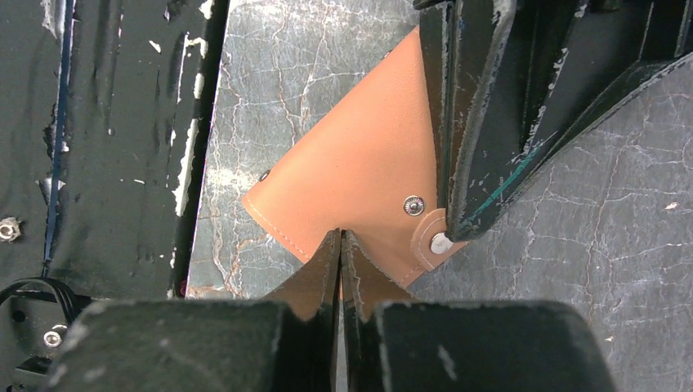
Camera-to-pixel 672,366 range? Round it. Tell me briefly.
From the lens, pixel 672,366 is about 18 cm away.

If I drew a straight line from pixel 64,171 to pixel 583,100, how long would it be? Round it. Tell me briefly.
distance from pixel 64,171 to pixel 583,100 is roughly 21 cm

Where along the depth axis is pixel 583,100, counting from the camera? Round it. Tell me briefly.
Pixel 583,100 sits 11 cm from the camera.

Measure how far pixel 200,140 and pixel 672,366 are from each other. Round it. Tell me briefly.
The distance separating pixel 200,140 and pixel 672,366 is roughly 27 cm.

How far away does pixel 327,193 sit from the point where this was shot? Round it. Tell me briefly.
The picture puts pixel 327,193 at a depth of 15 cm.

Which of these is closer to the viewer: pixel 254,104 or pixel 537,22? Use a full sentence.
For pixel 254,104 versus pixel 537,22, closer to the camera is pixel 537,22.

Tell me the distance between the camera and pixel 200,140. Round it. Use a full sentence.
In this image, the depth of pixel 200,140 is roughly 16 cm.

How far would I have to move to get from pixel 254,104 to pixel 327,193 in a straight line? Round it. Tell me briefly.
The distance from pixel 254,104 to pixel 327,193 is 6 cm.

